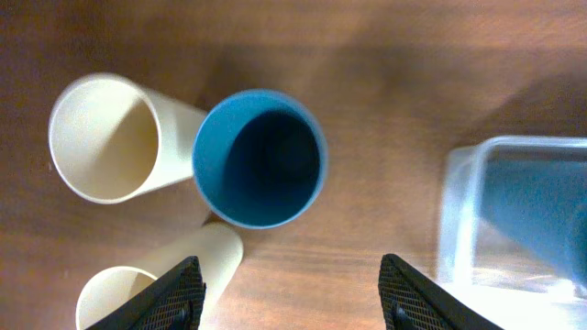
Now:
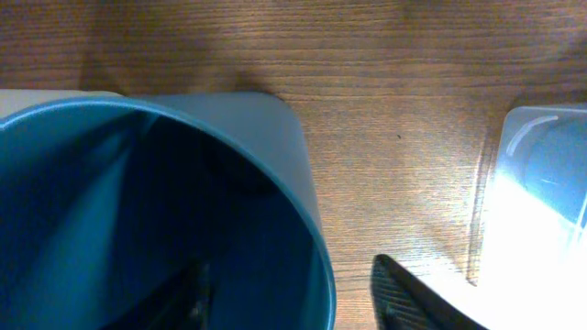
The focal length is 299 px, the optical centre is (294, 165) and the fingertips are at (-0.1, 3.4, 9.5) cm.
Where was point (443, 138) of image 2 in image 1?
[411, 165]
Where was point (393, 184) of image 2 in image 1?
[376, 194]
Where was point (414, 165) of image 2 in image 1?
[390, 181]
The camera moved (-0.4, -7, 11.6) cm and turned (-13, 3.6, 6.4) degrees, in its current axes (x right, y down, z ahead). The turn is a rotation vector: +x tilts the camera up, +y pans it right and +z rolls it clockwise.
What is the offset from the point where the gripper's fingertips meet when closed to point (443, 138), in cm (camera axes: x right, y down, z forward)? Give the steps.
In image 1: (411, 165)
Lens distortion: small
With the camera's turn undone = (411, 165) rotated by (13, -3.6, -6.4) degrees = (388, 85)
Shift in x = 388 − 443 = -55 px
Pixels from centre = 388 − 294 = 94 px
Depth = (focal length × move right − pixels from centre × move ahead) / shift = (299 × (-0.4) − 94 × 11.6) / (-55) = (-119.6 − 1090.4) / (-55) = -1210 / (-55) = 22.0 cm
Right of the camera = (x − centre x) × depth / focal length = (443 − 294) × 22.0 / 299 = 11.0 cm
Down from the camera = (y − centre y) × depth / focal length = (138 − 165) × 22.0 / 299 = -2.0 cm
From the fingertips = (right, down, depth) − fingertips = (11.0, -2.0, 22.0) − (-0.1, 3.4, 9.5) = (11.1, -5.4, 12.5) cm
If I closed now, would that point be between the fingertips? no
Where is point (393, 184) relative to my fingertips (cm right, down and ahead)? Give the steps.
In image 1: (376, 194)
Lens distortion: small
With the camera's turn undone = (376, 194) rotated by (13, -3.6, -6.4) degrees = (355, 118)
Shift in y = 118 − 184 = -66 px
Pixels from centre = 118 − 165 = -47 px
Depth = (focal length × move down − pixels from centre × move ahead) / shift = (299 × (-7) − (-47) × 11.6) / (-66) = (-2093 − (-545.2)) / (-66) = -1547.8 / (-66) = 23.5 cm
Right of the camera = (x − centre x) × depth / focal length = (393 − 294) × 23.5 / 299 = 7.8 cm
Down from the camera = (y − centre y) × depth / focal length = (184 − 165) × 23.5 / 299 = 1.5 cm
From the fingertips = (right, down, depth) − fingertips = (7.8, 1.5, 23.5) − (-0.1, 3.4, 9.5) = (7.9, -1.9, 14.0) cm
If I closed now, would that point be between the fingertips? no
